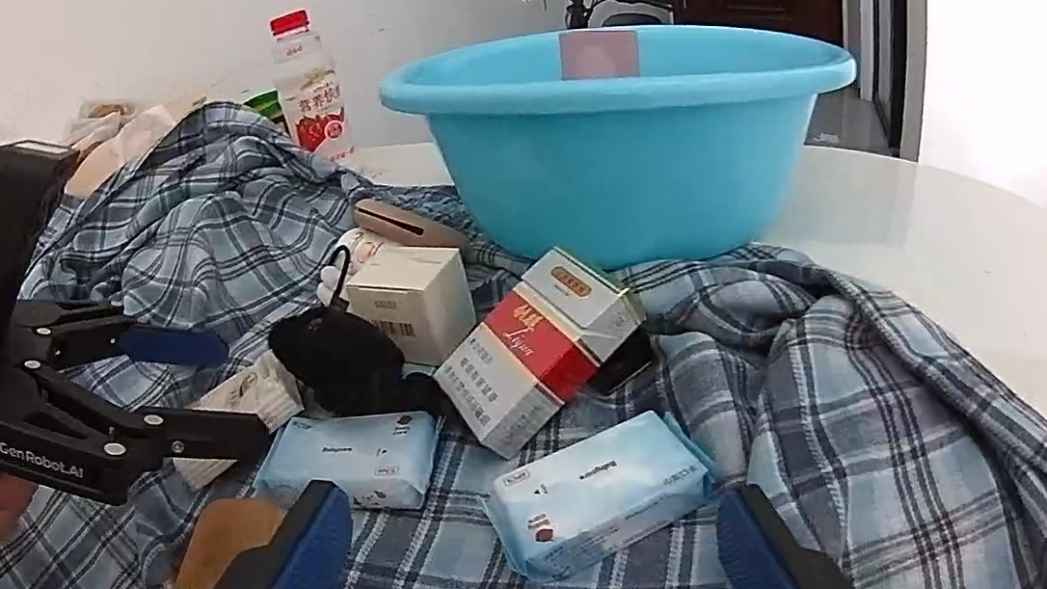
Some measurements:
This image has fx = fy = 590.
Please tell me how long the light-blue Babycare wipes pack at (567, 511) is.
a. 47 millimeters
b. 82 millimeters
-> b.
